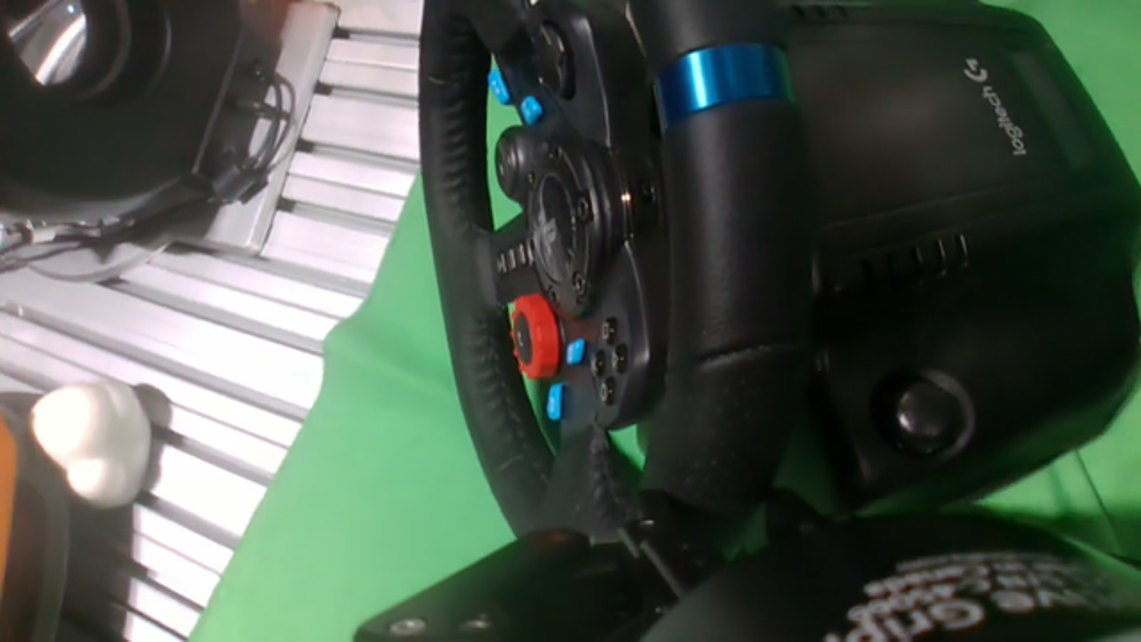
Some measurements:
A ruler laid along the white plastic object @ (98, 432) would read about 3.5 inches.
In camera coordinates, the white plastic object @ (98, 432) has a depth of 20.9 inches.
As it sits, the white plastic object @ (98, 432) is 2.3 inches tall.
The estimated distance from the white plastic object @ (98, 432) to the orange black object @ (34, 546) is 3.1 inches.
